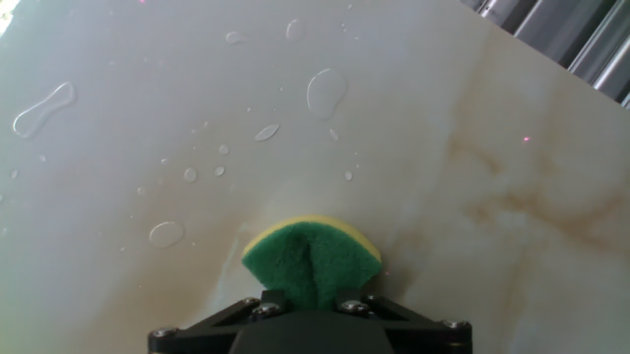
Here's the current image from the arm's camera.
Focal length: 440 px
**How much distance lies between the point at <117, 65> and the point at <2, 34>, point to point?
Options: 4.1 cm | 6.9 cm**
6.9 cm

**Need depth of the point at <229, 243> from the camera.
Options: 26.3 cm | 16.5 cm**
26.3 cm

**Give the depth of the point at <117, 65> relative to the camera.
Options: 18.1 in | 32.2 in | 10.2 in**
10.2 in

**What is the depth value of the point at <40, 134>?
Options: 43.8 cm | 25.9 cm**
25.9 cm

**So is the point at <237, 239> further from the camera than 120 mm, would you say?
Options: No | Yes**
Yes

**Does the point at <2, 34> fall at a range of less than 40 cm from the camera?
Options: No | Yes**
Yes

